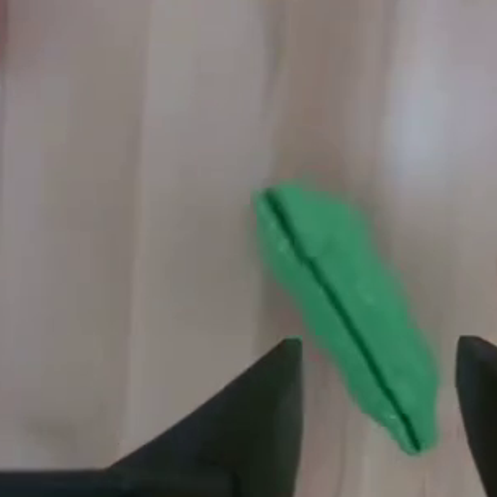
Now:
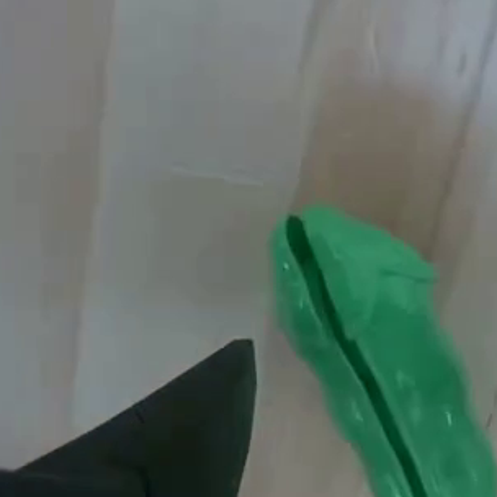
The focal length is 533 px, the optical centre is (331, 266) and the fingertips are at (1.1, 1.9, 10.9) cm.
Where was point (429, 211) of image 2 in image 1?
[363, 180]
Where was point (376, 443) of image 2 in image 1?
[352, 356]
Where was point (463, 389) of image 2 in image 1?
[405, 302]
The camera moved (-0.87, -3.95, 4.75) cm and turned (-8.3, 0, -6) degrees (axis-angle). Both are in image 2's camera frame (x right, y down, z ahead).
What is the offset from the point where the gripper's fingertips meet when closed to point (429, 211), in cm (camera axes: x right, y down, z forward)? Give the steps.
Same point in image 1: (363, 180)
Lens distortion: small
With the camera's turn undone = (363, 180) rotated by (8.3, 0, 6) degrees = (377, 102)
Disparity in y = 102 - 211 = -109 px
Pixels from centre = 102 - 266 = -164 px
Depth = (focal length * move down - pixels from centre * move ahead) / disparity = (533 * (-3.95) - (-164) * 4.75) / (-109) = (-2105.35 - (-779)) / (-109) = -1326.35 / (-109) = 12.2 cm
Right of the camera = (x - centre x) * depth / focal length = (429 - 331) * 12.2 / 533 = 2.2 cm
Down from the camera = (y - centre y) * depth / focal length = (211 - 266) * 12.2 / 533 = -1.3 cm
From the fingertips = (right, down, depth) - fingertips = (2.2, -1.3, 12.2) - (1.1, 1.9, 10.9) = (1.1, -3.2, 1.3) cm
If I closed now, would that point be between the fingertips? no
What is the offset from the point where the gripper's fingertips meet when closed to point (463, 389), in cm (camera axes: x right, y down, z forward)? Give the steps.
Same point in image 1: (405, 302)
Lens distortion: small
With the camera's turn undone = (405, 302) rotated by (8.3, 0, 6) degrees = (405, 232)
Disparity in y = 232 - 389 = -157 px
Pixels from centre = 232 - 266 = -34 px
Depth = (focal length * move down - pixels from centre * move ahead) / disparity = (533 * (-3.95) - (-34) * 4.75) / (-157) = (-2105.35 - (-161.5)) / (-157) = -1943.85 / (-157) = 12.4 cm
Right of the camera = (x - centre x) * depth / focal length = (463 - 331) * 12.4 / 533 = 3.1 cm
Down from the camera = (y - centre y) * depth / focal length = (389 - 266) * 12.4 / 533 = 2.9 cm
From the fingertips = (right, down, depth) - fingertips = (3.1, 2.9, 12.4) - (1.1, 1.9, 10.9) = (2.0, 1.0, 1.5) cm
If I closed now, would that point be between the fingertips? maybe
